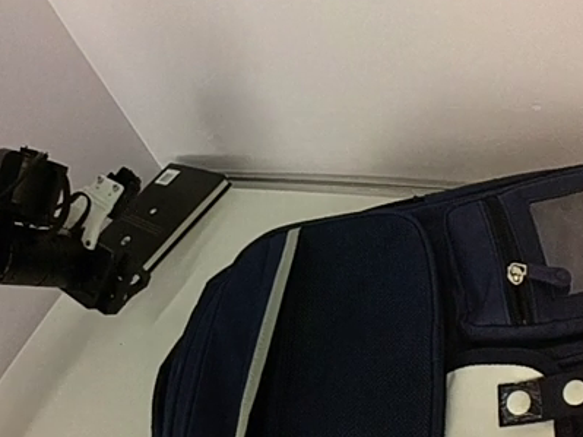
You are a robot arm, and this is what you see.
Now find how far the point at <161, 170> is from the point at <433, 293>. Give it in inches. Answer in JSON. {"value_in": 22.7}
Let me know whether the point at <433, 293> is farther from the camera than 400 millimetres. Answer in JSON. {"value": false}
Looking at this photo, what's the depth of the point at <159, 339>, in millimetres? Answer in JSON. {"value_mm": 542}
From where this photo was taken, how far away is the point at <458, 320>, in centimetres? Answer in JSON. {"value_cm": 30.1}
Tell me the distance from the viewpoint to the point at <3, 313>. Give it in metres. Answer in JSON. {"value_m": 0.635}
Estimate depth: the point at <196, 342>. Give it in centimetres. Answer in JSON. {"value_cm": 36.0}
